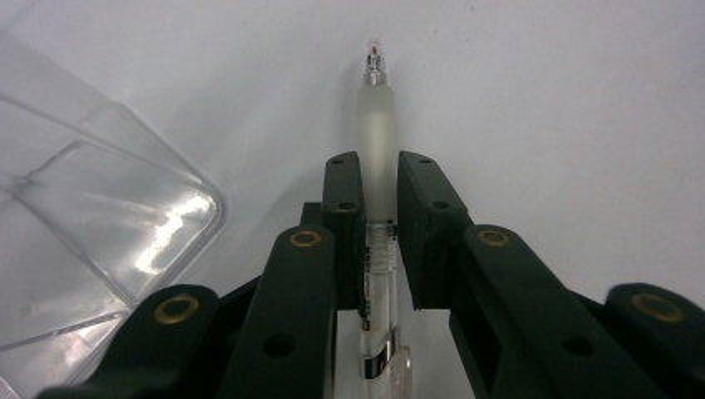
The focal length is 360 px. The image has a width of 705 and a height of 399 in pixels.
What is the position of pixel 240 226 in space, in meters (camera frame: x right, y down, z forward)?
(-0.036, 0.009, 0.115)

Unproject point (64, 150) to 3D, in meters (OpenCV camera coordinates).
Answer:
(-0.096, -0.016, 0.119)

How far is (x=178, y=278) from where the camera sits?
11.3 cm

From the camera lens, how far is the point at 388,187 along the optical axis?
99 mm

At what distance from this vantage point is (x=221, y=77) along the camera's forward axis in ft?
0.41

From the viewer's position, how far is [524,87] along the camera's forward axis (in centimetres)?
12.1

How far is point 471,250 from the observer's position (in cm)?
7.0

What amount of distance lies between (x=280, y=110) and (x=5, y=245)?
97mm

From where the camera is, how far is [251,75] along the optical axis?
12.3 centimetres

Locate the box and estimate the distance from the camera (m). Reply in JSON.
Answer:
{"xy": [90, 225], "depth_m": 0.115}

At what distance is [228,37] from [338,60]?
0.130 ft

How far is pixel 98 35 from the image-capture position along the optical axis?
0.13m

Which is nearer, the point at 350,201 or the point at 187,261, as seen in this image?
the point at 350,201

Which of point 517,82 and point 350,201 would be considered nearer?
point 350,201

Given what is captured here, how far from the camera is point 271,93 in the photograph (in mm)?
122

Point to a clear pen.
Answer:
(378, 135)

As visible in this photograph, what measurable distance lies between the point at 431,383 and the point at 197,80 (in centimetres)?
12.4

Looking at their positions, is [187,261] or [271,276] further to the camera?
[187,261]
